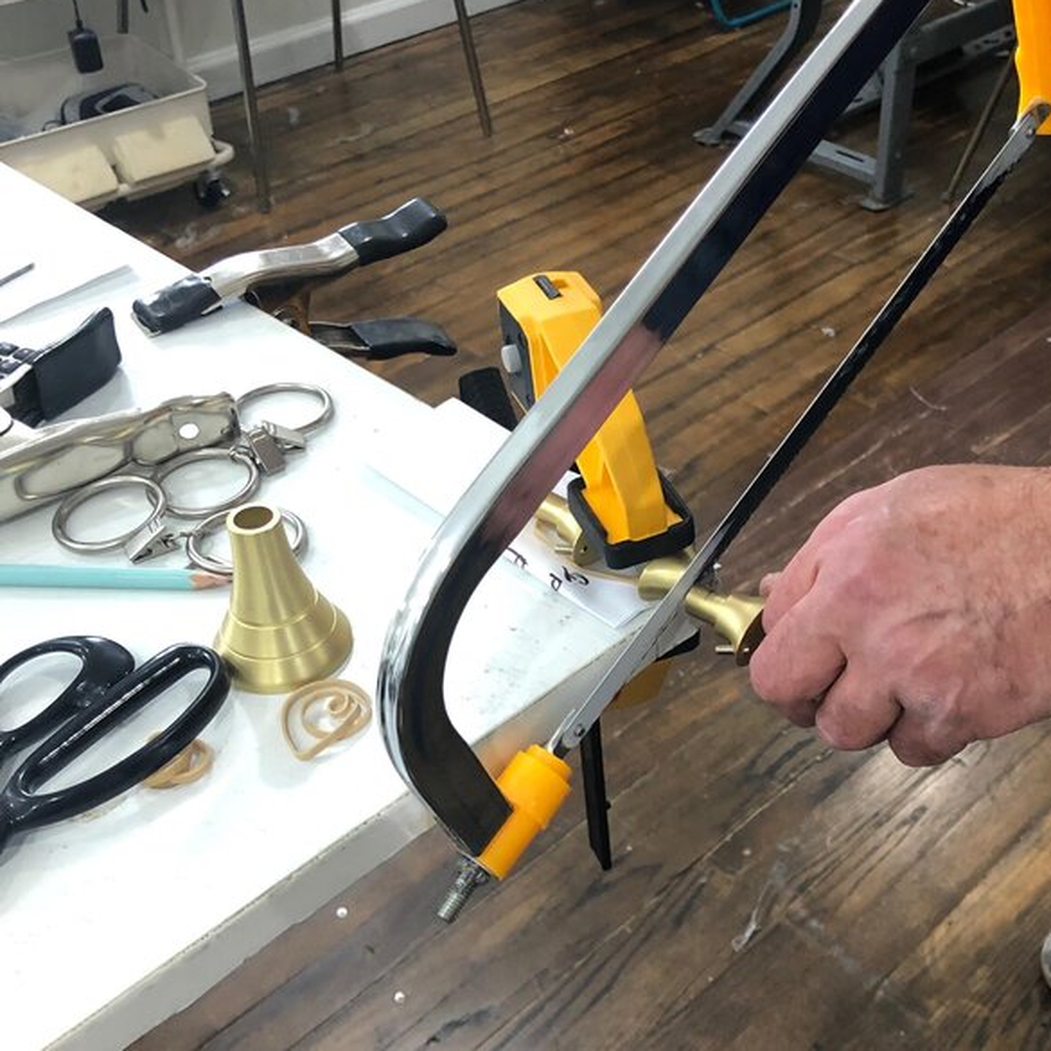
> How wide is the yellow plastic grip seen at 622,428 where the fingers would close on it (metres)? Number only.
0.035
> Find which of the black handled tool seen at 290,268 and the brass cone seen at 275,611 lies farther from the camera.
black handled tool
